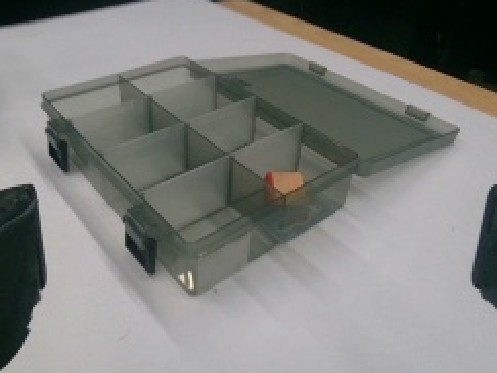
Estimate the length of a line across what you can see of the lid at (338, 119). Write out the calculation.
Actual size ≈ 20.7 cm
Edge pixels: (204, 61), (420, 154)
Size in the image = √((420 - 204)² + (154 - 61)²) = 235 px
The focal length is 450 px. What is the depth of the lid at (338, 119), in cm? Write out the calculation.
Distance = focal length · actual size / size in the image = 450 · 20.7 / 235 = 39.6 cm
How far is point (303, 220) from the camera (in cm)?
26.8
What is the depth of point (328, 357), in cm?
21.2
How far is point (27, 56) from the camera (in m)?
0.492
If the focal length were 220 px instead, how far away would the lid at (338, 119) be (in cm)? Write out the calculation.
Distance = focal length · actual size / size in the image = 220 · 20.7 / 235 = 19.4 cm
